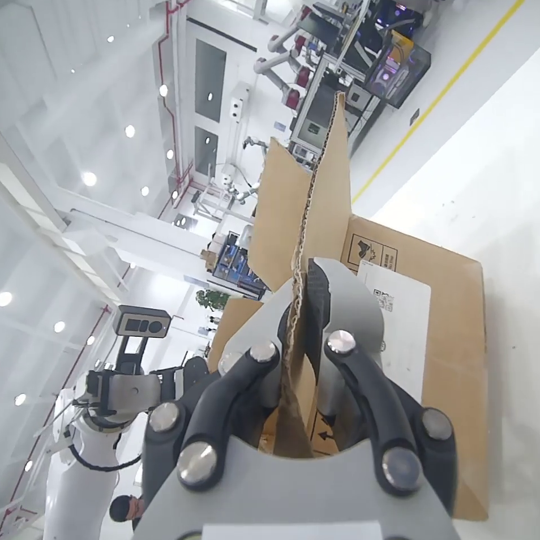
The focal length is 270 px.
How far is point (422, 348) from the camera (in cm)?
20.2
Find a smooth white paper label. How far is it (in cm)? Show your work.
Location: (401, 320)
Opposite edges: (391, 271), (422, 395)
Size in pixels = √((422 − 391)² + (395 − 271)²) = 128 px
Actual size ≈ 9.5 cm
Distance = focal length × actual size / size in pixels = 270 × 9.5 / 128 = 20.0 cm
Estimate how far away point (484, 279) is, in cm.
30.5
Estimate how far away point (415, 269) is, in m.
0.224
